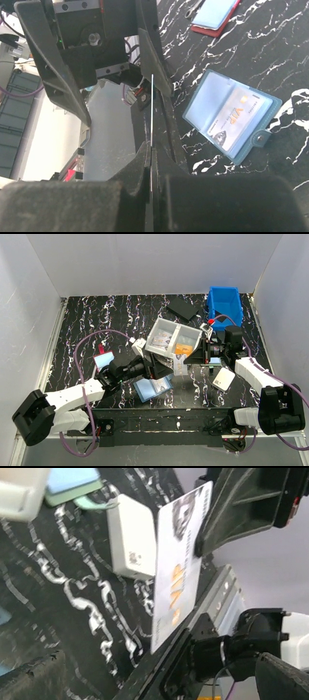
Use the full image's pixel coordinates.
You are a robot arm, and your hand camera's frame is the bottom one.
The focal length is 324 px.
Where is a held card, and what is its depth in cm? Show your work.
Position in the image: (178, 564)
Edges: (165, 640), (186, 493)
Size in the image = √((186 − 165)² + (640 − 493)²) = 148 px
True size ≈ 8.3 cm
Depth = focal length × true size ÷ size in the image = 324 × 8.3 ÷ 148 = 18.2 cm
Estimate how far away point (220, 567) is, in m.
0.714
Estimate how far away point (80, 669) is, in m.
0.331
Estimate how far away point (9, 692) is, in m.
0.097
